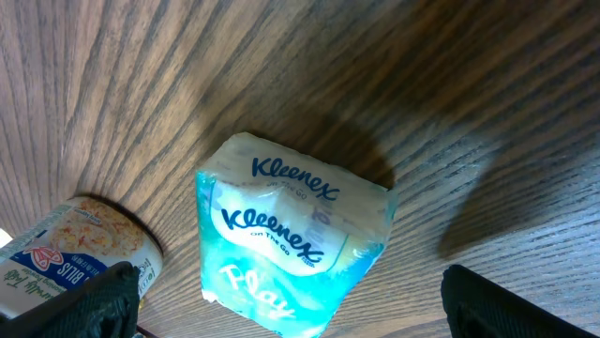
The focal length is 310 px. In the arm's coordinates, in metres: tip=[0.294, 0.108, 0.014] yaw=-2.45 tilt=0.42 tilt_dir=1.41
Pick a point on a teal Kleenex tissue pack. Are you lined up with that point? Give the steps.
Teal Kleenex tissue pack: pixel (286, 246)
Going straight down, the gripper lands at: (296, 279)
Error right in the picture ≈ -0.002 m
Error up in the picture ≈ 0.019 m
Picture right, in the arm's axes = (cos(yaw), sin(yaw)) = (cos(-2.45), sin(-2.45)) = (-0.770, -0.638)
Picture up, in the arm's axes = (-sin(yaw), cos(yaw)) = (0.638, -0.770)
Move = error right × picture right + error up × picture up = -0.002 × (-0.770, -0.638) + 0.019 × (0.638, -0.770) = (0.014, -0.013) m
Goal = tip + move = (0.294, 0.108) + (0.014, -0.013) = (0.308, 0.095) m
Distance to move = √(0.014² + (-0.013)²) = 0.019 m
Lined up (within 0.02 m)? 0.019 < 0.02, so yes
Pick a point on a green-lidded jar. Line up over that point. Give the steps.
Green-lidded jar: pixel (70, 258)
Going straight down, the gripper lands at: (296, 279)
Error right in the picture ≈ -0.105 m
Error up in the picture ≈ -0.031 m, ignoring height (the point only appears above the landing spot because of the viewpoint)
Picture right, in the arm's axes = (cos(yaw), sin(yaw)) = (cos(-2.45), sin(-2.45)) = (-0.770, -0.638)
Picture up, in the arm's axes = (-sin(yaw), cos(yaw)) = (0.638, -0.770)
Move = error right × picture right + error up × picture up = -0.105 × (-0.770, -0.638) + (-0.031) × (0.638, -0.770) = (0.061, 0.091) m
Goal = tip + move = (0.294, 0.108) + (0.061, 0.091) = (0.355, 0.199) m
Distance to move = √(0.061² + 0.091²) = 0.110 m
Already lined up (within 0.02 m)? 0.110 ≥ 0.02, so no
